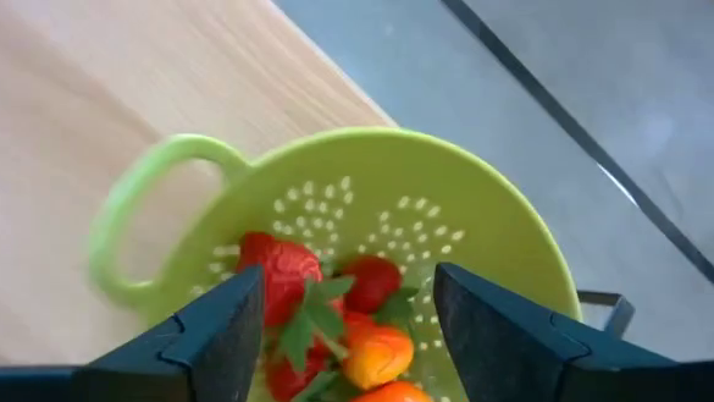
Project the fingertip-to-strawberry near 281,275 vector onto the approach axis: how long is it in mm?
About 36 mm.

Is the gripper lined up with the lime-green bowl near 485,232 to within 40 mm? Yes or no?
No.

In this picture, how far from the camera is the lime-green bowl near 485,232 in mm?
About 161 mm.

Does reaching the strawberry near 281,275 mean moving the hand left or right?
Left.

